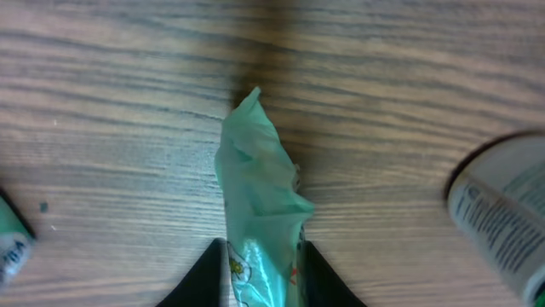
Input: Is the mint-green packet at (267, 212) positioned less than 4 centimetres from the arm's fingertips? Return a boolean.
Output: True
